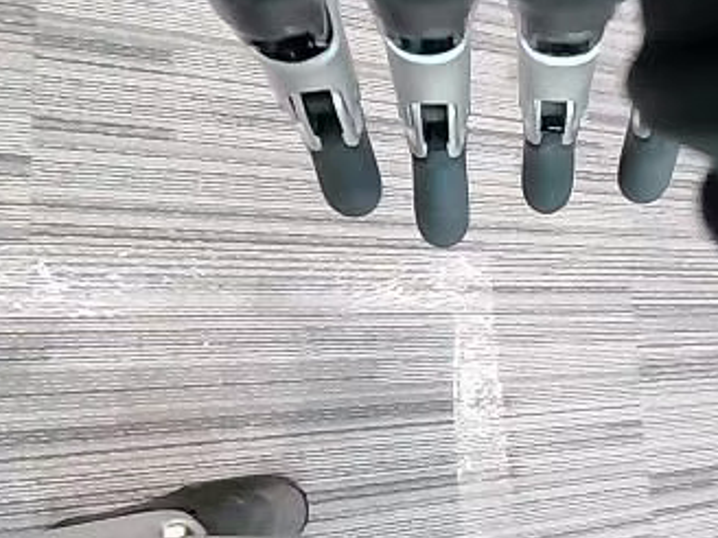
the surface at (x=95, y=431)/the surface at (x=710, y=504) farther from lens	The surface at (x=710, y=504)
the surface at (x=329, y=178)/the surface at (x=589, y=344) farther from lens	The surface at (x=589, y=344)
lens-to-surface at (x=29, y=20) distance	608 millimetres
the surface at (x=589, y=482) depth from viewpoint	600 millimetres
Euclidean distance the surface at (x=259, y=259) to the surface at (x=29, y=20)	258 millimetres
